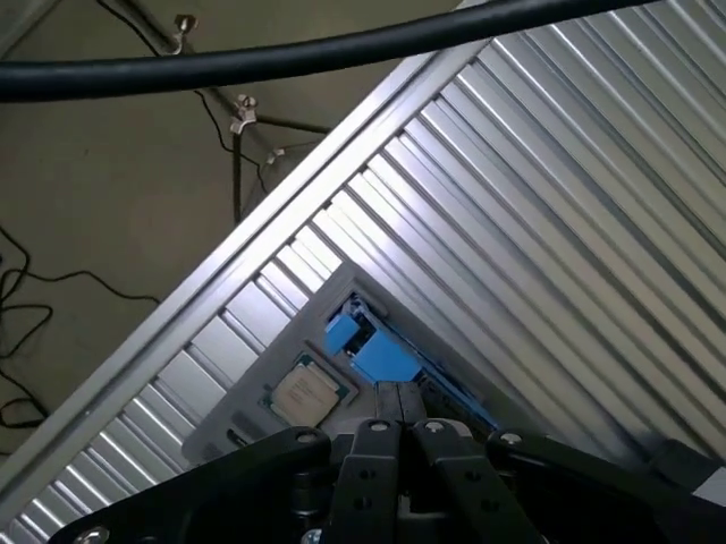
Please tell me the depth of the point at 482,128 as seen from the camera. Report lengths in inches. Just the number.
13.8
How much larger is the depth of the point at 405,160 than that of the disk seen at 374,357 (inches)? Just the number.
6.2
Q: distance between the point at 201,392 and the disk seen at 374,357 (inches)? Just the number.
8.7
Measure the point at 405,160 to the point at 27,292, straight line. Report lengths in inches. Just the number.
51.7
